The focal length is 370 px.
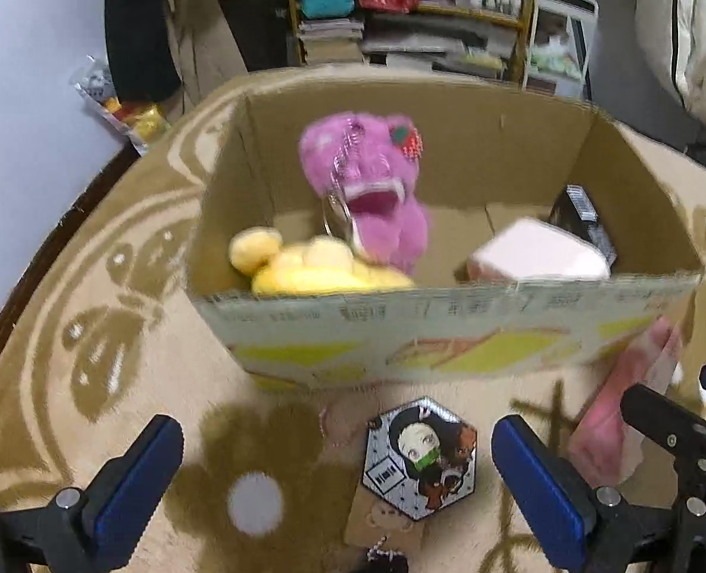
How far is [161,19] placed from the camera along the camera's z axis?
2.267ft

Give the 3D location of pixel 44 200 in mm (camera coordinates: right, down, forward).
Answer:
(-918, -280, 790)

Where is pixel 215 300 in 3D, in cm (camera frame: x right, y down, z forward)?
(-4.5, 0.4, 11.4)

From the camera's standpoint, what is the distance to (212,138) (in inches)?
15.49

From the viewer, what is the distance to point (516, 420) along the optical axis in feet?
0.319

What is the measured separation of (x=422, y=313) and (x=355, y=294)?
29mm

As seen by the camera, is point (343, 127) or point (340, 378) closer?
point (343, 127)

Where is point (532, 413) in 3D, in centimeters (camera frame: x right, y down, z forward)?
(11.2, 7.7, 19.9)

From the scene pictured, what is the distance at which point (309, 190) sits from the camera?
260mm

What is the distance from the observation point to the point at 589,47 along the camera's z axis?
921mm

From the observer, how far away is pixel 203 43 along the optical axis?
840 millimetres

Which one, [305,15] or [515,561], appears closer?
[515,561]

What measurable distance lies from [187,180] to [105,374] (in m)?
0.218

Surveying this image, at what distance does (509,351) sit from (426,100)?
155mm

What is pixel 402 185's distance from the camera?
0.159 m

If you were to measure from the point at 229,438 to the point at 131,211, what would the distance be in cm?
26.6

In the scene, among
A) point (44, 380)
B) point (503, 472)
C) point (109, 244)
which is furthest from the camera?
point (109, 244)

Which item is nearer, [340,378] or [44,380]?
[340,378]

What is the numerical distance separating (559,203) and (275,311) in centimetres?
23.2

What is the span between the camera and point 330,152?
0.147 m

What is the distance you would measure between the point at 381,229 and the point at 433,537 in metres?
0.161

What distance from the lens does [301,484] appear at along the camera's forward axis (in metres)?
0.178

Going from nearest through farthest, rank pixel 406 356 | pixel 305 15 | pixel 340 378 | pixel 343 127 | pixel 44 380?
pixel 343 127 < pixel 406 356 < pixel 340 378 < pixel 44 380 < pixel 305 15
